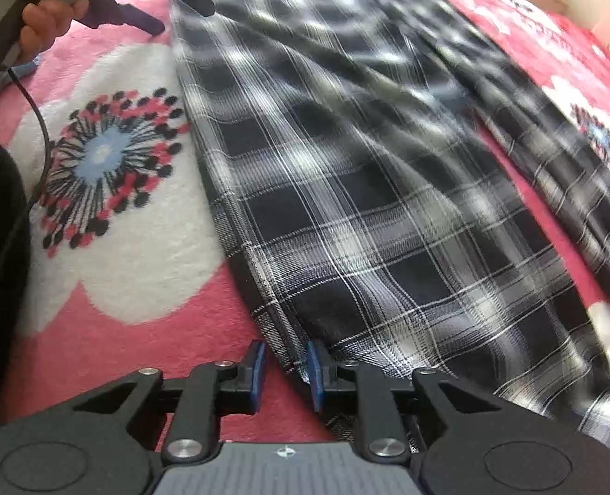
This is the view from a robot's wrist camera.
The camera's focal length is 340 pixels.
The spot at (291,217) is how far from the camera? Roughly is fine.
19 centimetres
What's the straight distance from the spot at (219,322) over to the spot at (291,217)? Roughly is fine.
7 centimetres
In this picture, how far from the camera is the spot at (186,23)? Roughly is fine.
27 centimetres
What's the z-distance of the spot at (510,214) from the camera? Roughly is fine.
23 centimetres
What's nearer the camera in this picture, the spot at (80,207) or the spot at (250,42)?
the spot at (80,207)
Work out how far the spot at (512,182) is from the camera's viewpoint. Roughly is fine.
24 centimetres
